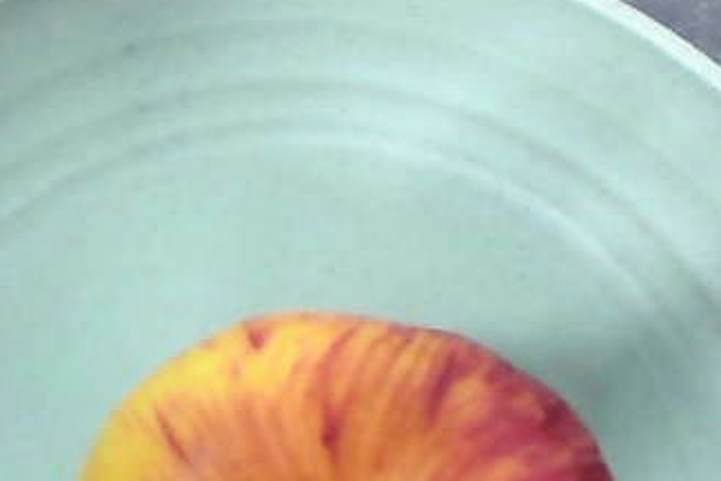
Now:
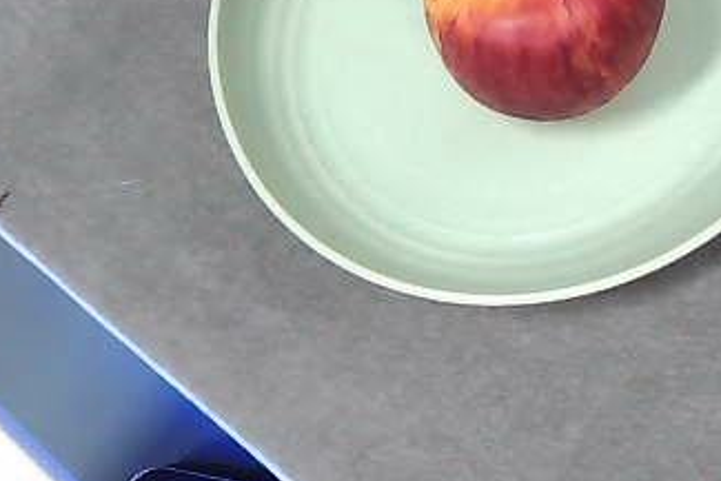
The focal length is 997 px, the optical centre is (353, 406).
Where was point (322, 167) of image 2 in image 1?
out of view
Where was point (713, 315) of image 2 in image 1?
out of view
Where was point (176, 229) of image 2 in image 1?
out of view
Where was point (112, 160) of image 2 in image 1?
out of view
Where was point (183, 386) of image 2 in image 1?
out of view
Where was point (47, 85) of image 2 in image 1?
out of view
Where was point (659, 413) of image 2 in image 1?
out of view
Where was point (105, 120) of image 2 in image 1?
out of view
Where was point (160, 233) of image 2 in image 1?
out of view
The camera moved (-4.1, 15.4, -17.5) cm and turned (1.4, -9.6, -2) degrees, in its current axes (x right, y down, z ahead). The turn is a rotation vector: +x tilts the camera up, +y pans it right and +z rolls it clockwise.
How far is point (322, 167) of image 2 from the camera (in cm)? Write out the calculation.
In image 1: out of view, so can't triangulate
Depth by eye ≈ 34.1 cm
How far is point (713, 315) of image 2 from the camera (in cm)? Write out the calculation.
In image 1: out of view, so can't triangulate
Depth by eye ≈ 31.0 cm
